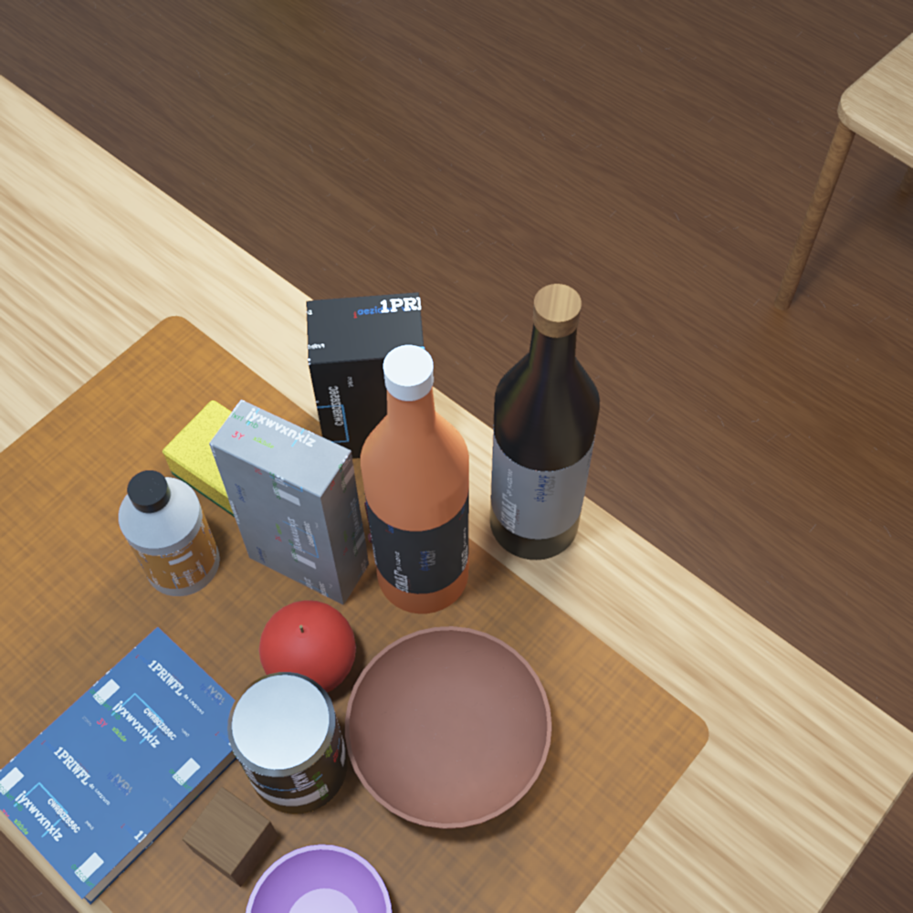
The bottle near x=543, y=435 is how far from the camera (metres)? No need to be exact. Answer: It's about 0.8m away.
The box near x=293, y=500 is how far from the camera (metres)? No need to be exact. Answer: It's about 0.9m away.
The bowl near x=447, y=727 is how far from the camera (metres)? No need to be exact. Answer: It's about 0.9m away.
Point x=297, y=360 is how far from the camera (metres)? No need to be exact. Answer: It's about 1.1m away.
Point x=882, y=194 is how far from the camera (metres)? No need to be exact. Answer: It's about 2.2m away.
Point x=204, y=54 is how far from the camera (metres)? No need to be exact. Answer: It's about 2.4m away.
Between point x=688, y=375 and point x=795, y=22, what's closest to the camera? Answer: Point x=688, y=375 is nearer.
